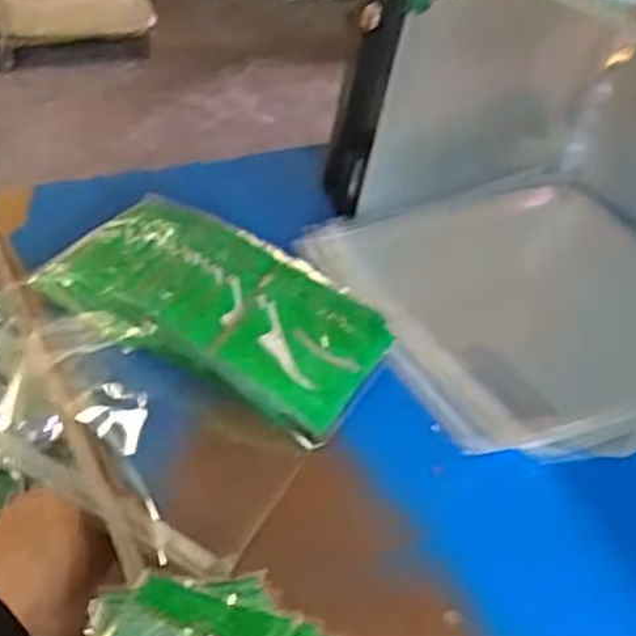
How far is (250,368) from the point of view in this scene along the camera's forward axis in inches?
23.71

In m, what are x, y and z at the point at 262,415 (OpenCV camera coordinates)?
(-0.045, 0.076, 0.606)

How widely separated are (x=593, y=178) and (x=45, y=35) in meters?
2.158

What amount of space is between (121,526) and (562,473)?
329 millimetres

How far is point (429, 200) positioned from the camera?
0.861 metres

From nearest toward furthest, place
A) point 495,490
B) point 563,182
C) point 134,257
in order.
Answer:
point 495,490 → point 134,257 → point 563,182

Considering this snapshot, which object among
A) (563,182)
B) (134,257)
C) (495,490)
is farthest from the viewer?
(563,182)

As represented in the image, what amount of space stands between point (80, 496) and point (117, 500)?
33 mm

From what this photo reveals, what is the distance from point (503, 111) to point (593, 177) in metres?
0.126

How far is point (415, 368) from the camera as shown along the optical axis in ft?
2.181

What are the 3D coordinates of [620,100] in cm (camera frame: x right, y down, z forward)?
(31.4, -22.7, 89.7)

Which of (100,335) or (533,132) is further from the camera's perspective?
(533,132)

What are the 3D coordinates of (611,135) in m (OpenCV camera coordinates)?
(0.313, -0.195, 0.919)

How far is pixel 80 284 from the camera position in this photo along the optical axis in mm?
652

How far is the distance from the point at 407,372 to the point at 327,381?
0.073 m

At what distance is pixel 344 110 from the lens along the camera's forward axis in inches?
32.32

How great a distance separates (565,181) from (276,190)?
0.330 meters

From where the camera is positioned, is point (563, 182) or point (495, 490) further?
point (563, 182)

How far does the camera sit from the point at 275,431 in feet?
1.998

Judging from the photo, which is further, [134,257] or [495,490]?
[134,257]

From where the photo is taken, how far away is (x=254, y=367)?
0.603 m

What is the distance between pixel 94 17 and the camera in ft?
8.297

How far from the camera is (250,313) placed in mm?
641
